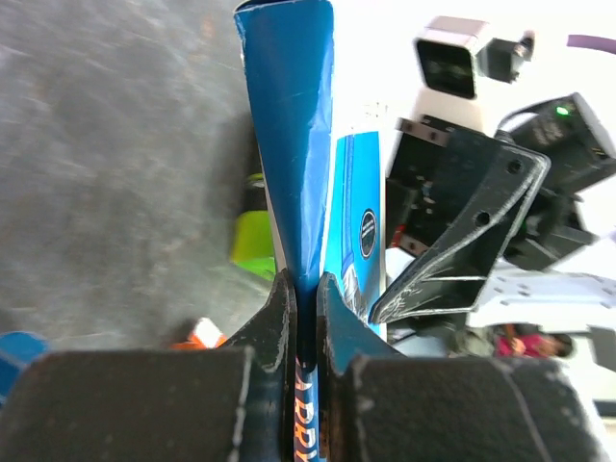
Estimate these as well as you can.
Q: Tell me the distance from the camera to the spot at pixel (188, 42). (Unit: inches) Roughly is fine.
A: Roughly 13 inches.
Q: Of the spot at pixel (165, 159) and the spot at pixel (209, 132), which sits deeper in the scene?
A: The spot at pixel (209, 132).
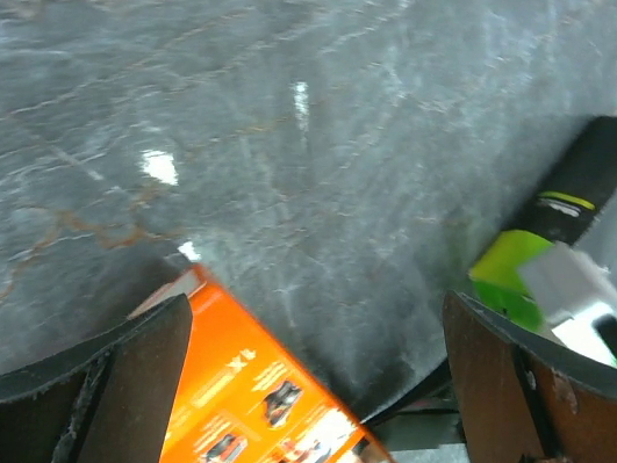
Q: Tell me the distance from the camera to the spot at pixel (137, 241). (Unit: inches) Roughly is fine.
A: Roughly 7 inches.
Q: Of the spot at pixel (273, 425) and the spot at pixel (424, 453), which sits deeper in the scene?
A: The spot at pixel (424, 453).
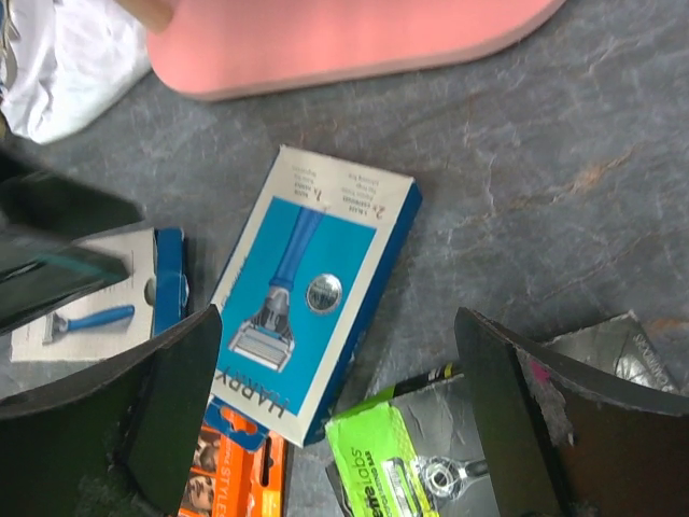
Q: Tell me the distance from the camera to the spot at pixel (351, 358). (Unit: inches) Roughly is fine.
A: Roughly 11 inches.
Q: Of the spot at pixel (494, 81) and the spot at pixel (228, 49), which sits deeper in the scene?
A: The spot at pixel (228, 49).
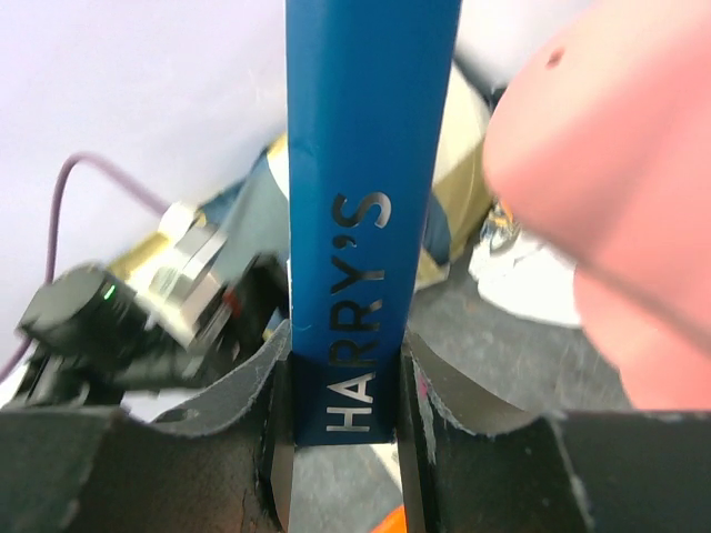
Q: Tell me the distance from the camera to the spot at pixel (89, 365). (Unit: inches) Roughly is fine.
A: Roughly 13 inches.
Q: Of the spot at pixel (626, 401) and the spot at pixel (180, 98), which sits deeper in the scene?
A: The spot at pixel (180, 98).
